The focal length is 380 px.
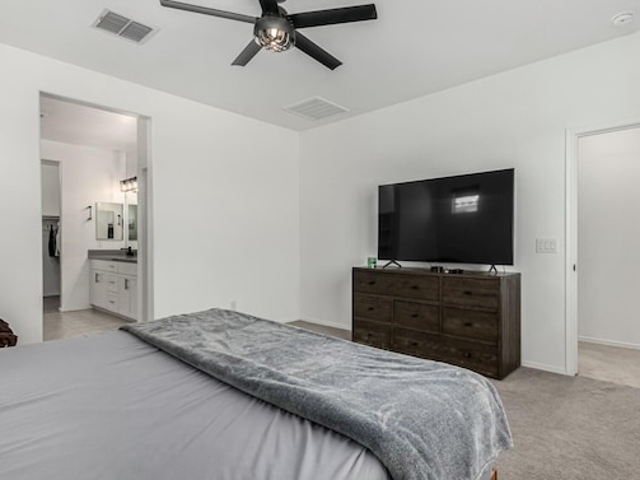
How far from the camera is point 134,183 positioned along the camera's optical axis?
6607 mm

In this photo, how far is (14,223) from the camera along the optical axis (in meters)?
3.32

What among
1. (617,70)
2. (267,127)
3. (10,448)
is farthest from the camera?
(267,127)

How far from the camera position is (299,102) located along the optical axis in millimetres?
4302

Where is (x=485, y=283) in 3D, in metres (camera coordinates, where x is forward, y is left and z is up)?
(3.00, -1.35, -0.35)

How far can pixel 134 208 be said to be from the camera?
273 inches

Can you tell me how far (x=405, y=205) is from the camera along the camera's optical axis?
3883 millimetres

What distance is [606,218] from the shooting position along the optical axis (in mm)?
3941

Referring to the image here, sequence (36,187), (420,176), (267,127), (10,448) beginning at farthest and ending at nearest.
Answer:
(267,127)
(420,176)
(36,187)
(10,448)

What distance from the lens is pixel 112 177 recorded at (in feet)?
22.7

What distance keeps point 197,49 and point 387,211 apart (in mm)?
2296

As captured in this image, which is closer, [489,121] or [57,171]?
[489,121]

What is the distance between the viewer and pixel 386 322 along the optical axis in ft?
12.3

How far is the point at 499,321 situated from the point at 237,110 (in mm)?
3670

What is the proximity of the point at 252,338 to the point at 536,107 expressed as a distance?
3.09 meters

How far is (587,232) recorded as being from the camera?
13.3 feet

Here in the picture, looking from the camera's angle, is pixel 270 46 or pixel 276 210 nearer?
pixel 270 46

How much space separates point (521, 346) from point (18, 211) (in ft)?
14.5

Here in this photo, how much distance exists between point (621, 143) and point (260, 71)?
3.82m

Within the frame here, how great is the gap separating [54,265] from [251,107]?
5273 mm

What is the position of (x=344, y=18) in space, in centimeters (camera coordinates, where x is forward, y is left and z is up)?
(215, -14, 124)

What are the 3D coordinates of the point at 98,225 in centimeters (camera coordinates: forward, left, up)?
(676, 371, 23)
